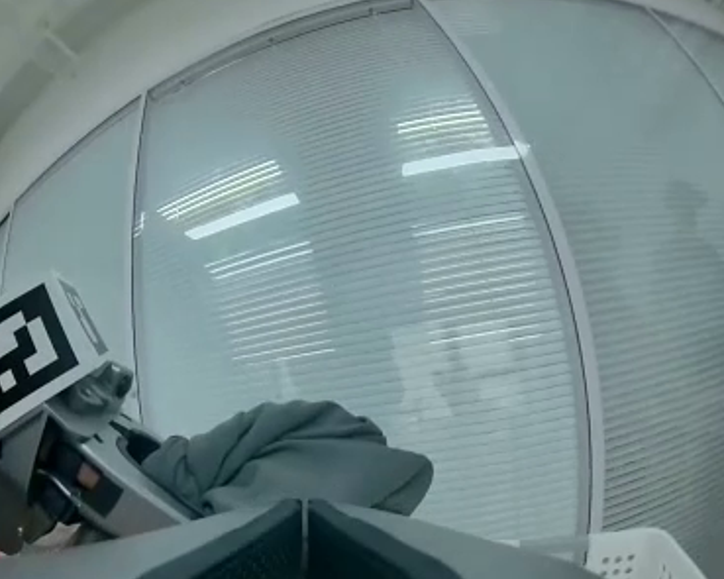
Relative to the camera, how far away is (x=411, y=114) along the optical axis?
0.784 meters

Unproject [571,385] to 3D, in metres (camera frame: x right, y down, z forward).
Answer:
(0.461, 0.184, 0.574)

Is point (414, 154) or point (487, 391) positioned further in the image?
point (414, 154)

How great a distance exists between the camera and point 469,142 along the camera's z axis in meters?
0.741

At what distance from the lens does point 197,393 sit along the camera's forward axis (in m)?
0.640

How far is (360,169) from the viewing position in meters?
0.756

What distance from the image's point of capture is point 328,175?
0.762m

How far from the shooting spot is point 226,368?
65.3 centimetres

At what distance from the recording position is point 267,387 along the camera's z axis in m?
0.632

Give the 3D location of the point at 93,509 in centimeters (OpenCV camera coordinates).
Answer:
(-13.8, 11.1, 8.7)

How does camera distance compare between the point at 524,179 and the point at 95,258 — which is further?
the point at 95,258

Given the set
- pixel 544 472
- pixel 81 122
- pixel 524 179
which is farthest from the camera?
pixel 81 122

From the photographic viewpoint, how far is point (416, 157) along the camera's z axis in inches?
29.40

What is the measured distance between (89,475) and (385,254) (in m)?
0.652

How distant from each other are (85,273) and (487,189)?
1.255 m

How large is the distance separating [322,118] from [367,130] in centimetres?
14.1

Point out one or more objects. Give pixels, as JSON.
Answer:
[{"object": "clothes", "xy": [289, 448]}]

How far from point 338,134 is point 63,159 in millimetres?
1362
